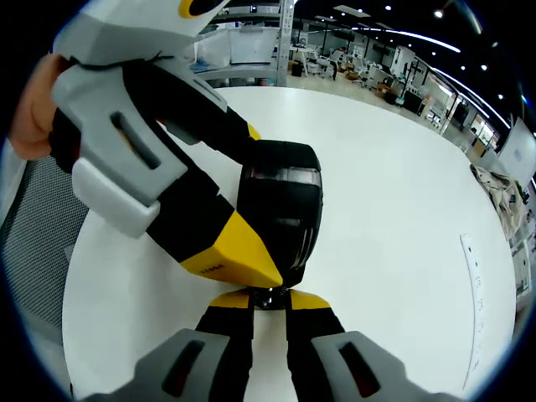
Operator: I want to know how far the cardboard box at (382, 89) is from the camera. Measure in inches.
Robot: about 109.2 inches
